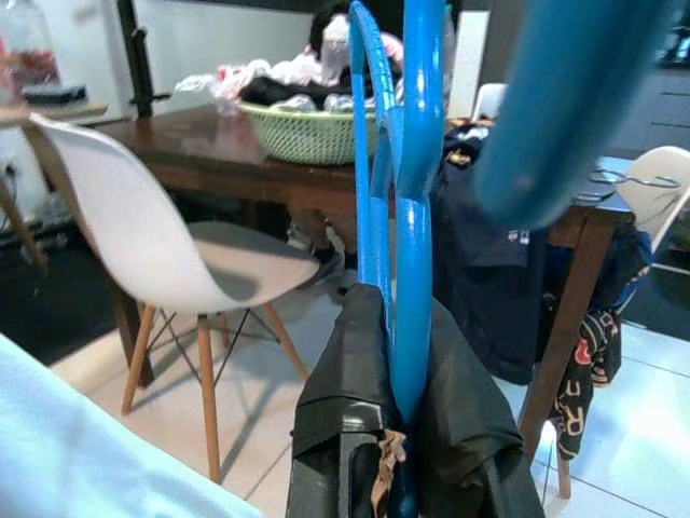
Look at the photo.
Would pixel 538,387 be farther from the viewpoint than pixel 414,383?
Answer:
yes
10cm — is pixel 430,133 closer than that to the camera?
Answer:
yes
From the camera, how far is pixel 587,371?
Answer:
The camera sees pixel 587,371 at a depth of 73.1cm.
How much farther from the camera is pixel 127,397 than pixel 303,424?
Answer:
The additional distance from the camera to pixel 127,397, beyond pixel 303,424, is 95.9cm.
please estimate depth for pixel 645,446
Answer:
Relative to the camera, pixel 645,446 sits at a depth of 104.0cm.
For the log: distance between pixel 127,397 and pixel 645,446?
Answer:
Straight-line distance, pixel 127,397 to pixel 645,446: 124.3cm.
